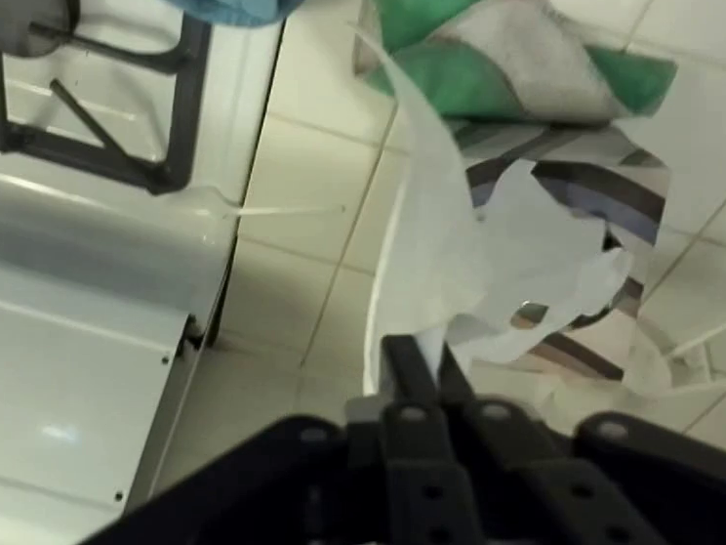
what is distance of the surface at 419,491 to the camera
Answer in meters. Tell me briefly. Around 0.098 m.
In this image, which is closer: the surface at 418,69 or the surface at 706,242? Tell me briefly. The surface at 418,69, by the look of it.
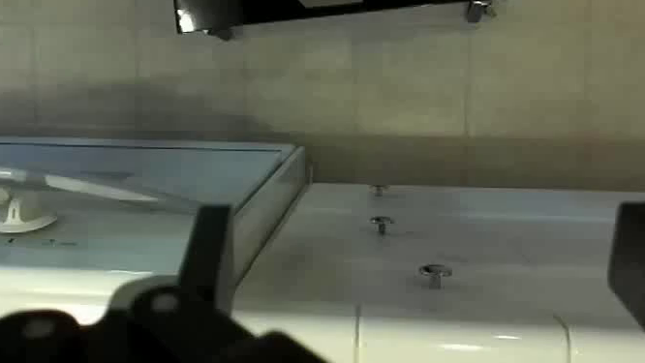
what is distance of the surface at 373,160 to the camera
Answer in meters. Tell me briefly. Around 1.387 m.
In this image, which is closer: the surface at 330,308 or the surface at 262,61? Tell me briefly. The surface at 330,308, by the look of it.
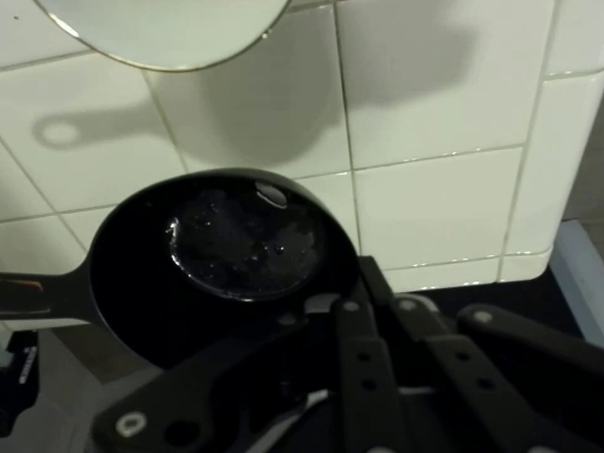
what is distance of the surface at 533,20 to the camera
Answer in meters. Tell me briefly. Around 0.248 m.
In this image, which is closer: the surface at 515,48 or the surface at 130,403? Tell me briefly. The surface at 130,403, by the look of it.
